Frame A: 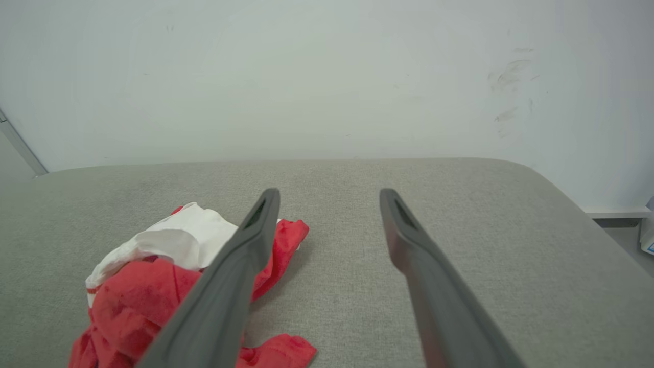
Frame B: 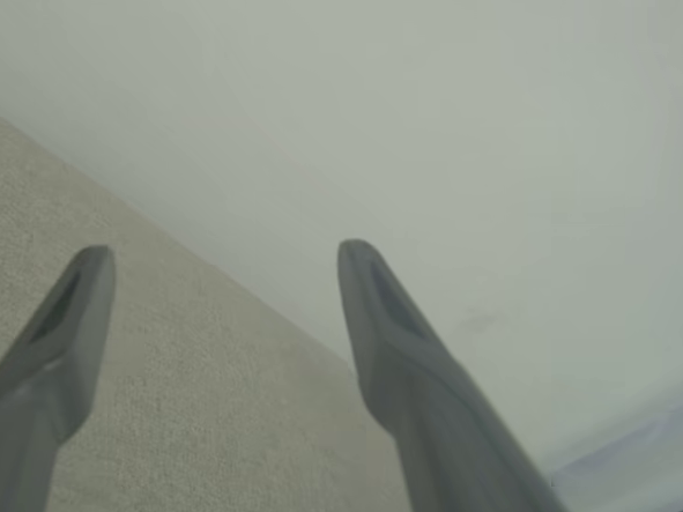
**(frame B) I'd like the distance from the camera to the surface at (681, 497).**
~1233 mm

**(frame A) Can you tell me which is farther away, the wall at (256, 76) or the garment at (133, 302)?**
The wall

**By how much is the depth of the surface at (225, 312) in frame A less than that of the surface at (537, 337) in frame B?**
909 mm

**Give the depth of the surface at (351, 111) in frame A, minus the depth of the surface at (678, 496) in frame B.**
-632 mm

